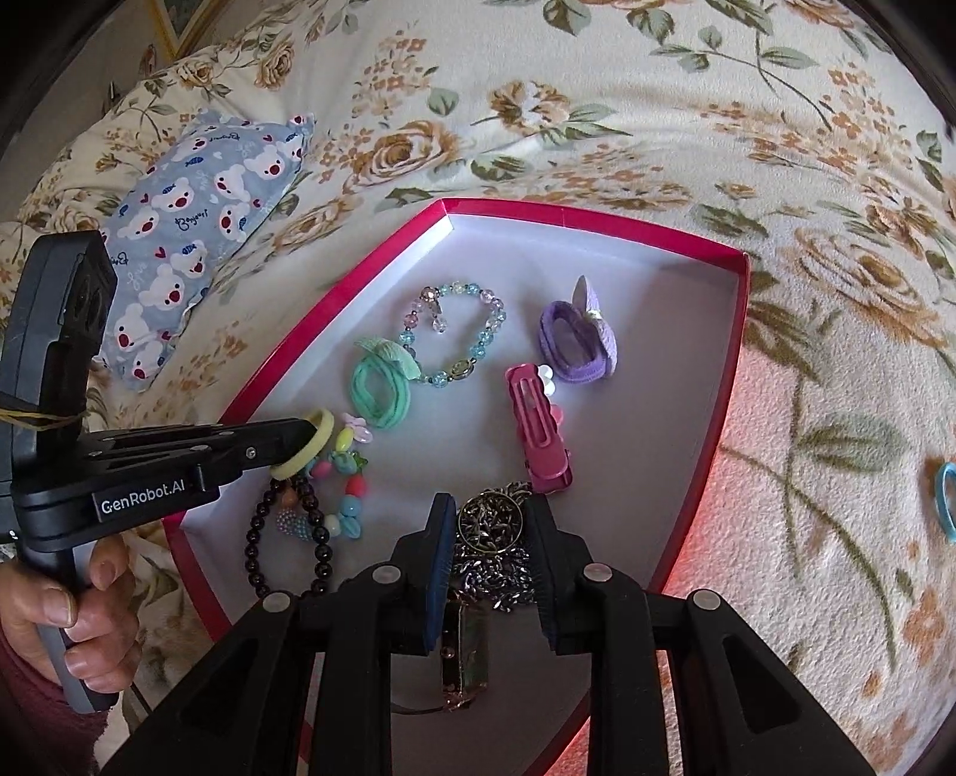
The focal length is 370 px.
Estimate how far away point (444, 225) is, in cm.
25.0
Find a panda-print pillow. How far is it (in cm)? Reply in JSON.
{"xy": [217, 184], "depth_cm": 38.6}
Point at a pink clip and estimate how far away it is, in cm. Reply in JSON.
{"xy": [545, 456], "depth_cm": 12.9}
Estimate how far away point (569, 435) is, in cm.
14.5
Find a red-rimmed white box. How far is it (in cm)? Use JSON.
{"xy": [642, 432], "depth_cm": 13.6}
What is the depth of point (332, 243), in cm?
33.7
